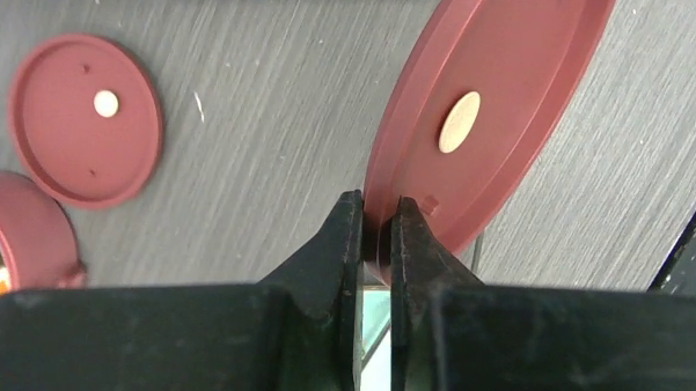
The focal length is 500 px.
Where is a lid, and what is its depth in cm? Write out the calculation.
Location: (85, 112)
Opposite edges: (85, 35), (85, 207)
Span in pixels = 207 - 35 = 172 px
True span: about 14.3 cm
Depth = focal length * true span / span in pixels = 500 * 14.3 / 172 = 41.6 cm
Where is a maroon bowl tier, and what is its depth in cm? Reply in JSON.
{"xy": [23, 216], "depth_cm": 39.8}
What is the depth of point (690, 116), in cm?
35.3
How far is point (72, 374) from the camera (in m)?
0.03
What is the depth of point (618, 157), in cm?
36.4
